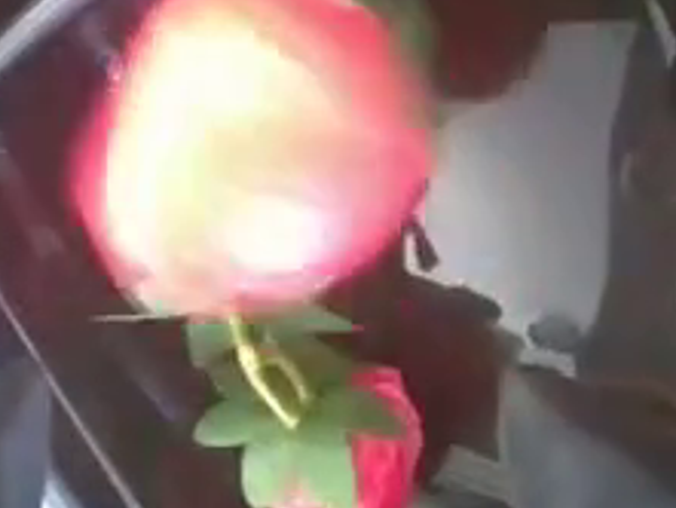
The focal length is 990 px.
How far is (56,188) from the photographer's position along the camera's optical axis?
16.4 cm

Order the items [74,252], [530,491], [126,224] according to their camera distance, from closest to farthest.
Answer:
[530,491], [126,224], [74,252]

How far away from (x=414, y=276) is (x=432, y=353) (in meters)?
0.01

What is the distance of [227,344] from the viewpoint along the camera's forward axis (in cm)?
15.6

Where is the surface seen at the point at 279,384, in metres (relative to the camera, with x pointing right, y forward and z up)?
(-0.010, 0.156, -0.020)

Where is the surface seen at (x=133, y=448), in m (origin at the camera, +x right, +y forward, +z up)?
(-0.037, 0.175, -0.035)

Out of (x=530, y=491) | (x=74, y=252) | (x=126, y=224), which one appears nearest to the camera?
(x=530, y=491)

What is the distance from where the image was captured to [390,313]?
0.17 m

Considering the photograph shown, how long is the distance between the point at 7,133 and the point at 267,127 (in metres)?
0.06

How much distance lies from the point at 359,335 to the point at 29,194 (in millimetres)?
60

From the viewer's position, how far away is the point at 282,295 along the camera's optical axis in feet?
0.46

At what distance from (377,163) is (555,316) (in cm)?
4.5

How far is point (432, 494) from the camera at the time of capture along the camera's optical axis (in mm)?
174

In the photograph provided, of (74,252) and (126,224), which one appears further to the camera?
(74,252)

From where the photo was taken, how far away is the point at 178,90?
126mm

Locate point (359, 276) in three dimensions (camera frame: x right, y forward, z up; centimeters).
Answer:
(0.3, 16.6, -0.4)

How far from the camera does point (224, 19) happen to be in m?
0.12

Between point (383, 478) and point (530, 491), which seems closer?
point (530, 491)

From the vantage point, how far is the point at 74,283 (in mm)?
170

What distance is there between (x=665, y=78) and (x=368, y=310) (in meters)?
0.06

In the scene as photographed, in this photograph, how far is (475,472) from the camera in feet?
0.55
